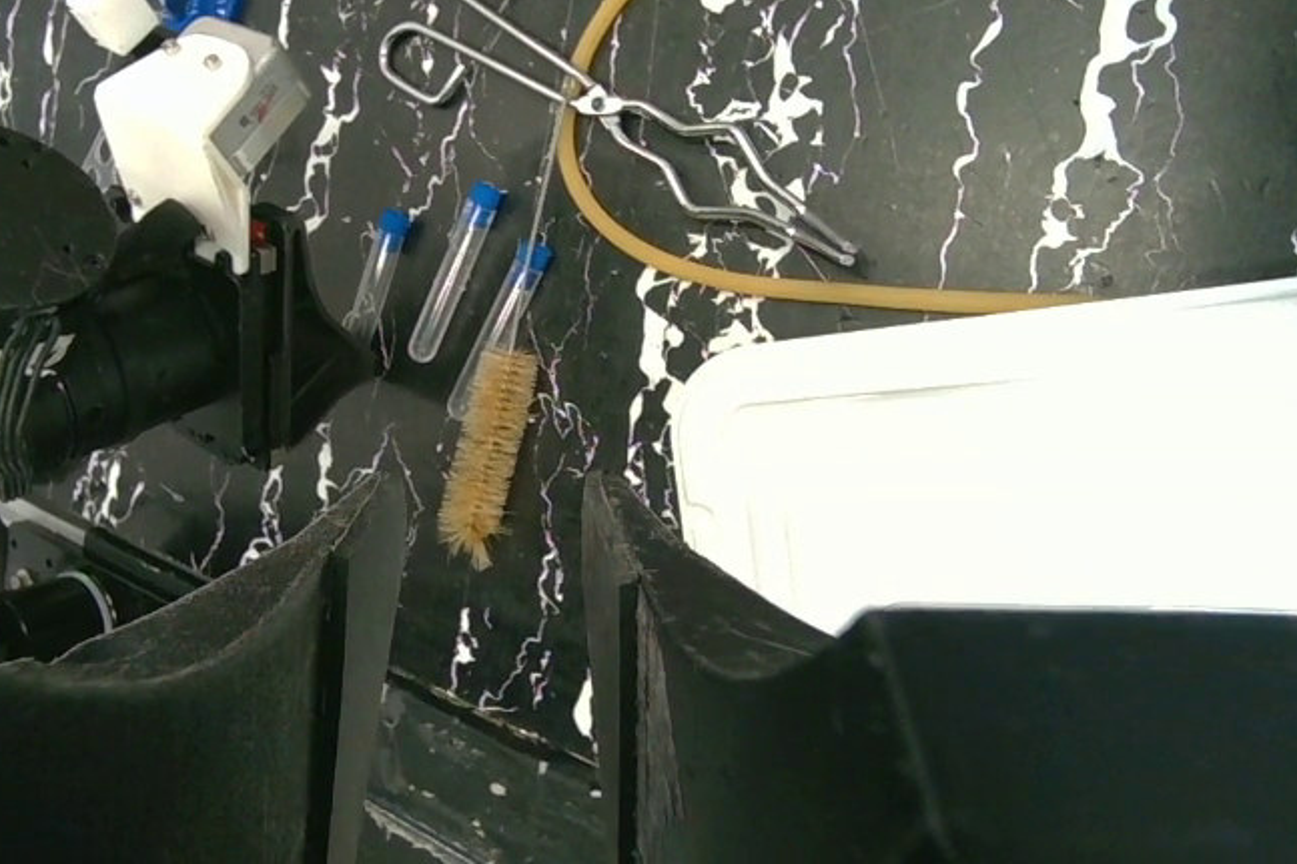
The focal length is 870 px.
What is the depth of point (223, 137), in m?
0.269
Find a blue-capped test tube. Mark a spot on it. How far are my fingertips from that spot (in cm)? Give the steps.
Where the fingertips would meet: pixel (486, 495), depth ≈ 14.9 cm
Blue-capped test tube: pixel (480, 207), depth ≈ 36.9 cm
Ahead = object depth − fingertip depth = 36.9 − 14.9 = 22.0 cm
Right of the fingertips ≈ -1.5 cm
Down from the fingertips ≈ -9.6 cm
Straight-line distance = √(ahead² + right² + down²) = √(22.0² + (-1.5)² + (-9.6)²) = 24.1 cm
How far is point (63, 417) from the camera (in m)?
0.262
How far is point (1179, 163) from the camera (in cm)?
25.7
